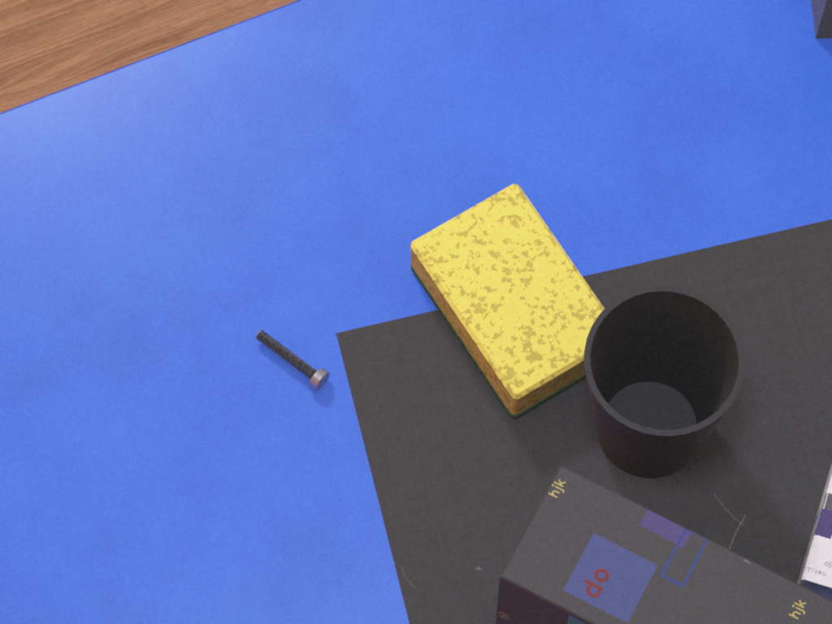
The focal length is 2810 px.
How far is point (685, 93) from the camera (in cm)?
149.0
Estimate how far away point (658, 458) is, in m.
1.364
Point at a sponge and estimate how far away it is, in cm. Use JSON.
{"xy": [509, 298], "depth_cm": 141.0}
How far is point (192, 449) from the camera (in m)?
1.417
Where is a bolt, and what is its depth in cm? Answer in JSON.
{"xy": [295, 361], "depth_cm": 142.6}
